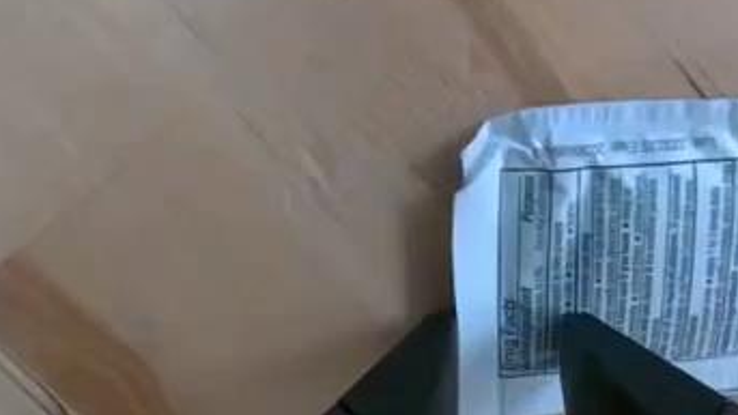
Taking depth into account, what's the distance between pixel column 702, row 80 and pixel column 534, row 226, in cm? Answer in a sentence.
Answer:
The Euclidean distance from pixel column 702, row 80 to pixel column 534, row 226 measures 3.4 cm.
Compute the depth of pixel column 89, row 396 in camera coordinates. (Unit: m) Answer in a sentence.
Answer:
Measured from the camera, pixel column 89, row 396 is 0.105 m away.
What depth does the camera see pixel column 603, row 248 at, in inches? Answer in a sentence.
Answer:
The distance between the lens and pixel column 603, row 248 is 3.9 in.
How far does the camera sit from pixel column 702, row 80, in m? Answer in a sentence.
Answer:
Pixel column 702, row 80 is at a depth of 0.098 m.
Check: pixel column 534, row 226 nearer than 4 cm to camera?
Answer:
No
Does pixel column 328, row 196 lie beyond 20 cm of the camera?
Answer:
No
